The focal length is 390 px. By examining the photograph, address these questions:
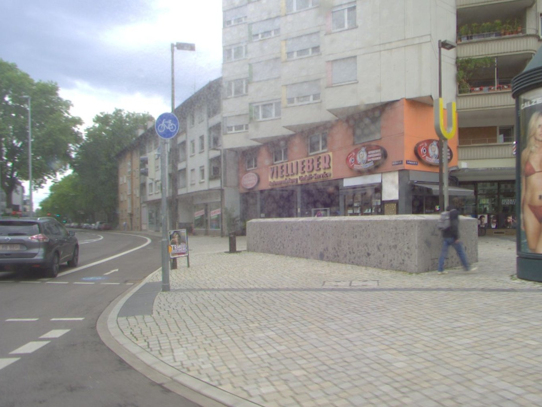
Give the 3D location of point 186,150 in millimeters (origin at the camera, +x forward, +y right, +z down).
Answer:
(45360, -9439, -5742)

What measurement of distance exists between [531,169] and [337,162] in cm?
1531

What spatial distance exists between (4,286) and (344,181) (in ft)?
55.9

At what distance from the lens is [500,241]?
60.4ft

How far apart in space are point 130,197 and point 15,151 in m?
26.5

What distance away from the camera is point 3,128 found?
66.5m

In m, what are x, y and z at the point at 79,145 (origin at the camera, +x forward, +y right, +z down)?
(78.44, -36.35, -10.57)

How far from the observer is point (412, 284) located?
332 inches

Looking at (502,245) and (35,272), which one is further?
(502,245)

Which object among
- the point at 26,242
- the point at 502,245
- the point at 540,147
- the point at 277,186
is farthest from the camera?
the point at 277,186

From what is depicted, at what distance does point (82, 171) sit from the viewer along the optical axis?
7740 cm

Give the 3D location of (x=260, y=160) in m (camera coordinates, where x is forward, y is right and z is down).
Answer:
(31.33, -0.75, -3.27)

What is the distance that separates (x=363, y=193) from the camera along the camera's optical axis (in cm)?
2086

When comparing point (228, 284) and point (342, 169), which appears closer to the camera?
point (228, 284)

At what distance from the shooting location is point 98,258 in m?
17.4

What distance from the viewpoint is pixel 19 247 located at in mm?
10746

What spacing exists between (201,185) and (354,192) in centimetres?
2052

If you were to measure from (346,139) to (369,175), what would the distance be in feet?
8.97

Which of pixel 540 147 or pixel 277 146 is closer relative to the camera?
pixel 540 147

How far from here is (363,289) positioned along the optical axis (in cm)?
817

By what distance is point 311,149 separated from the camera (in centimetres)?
2675

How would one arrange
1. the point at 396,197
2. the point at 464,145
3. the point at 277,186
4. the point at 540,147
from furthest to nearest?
the point at 277,186
the point at 464,145
the point at 396,197
the point at 540,147

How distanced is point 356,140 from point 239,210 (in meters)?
15.0
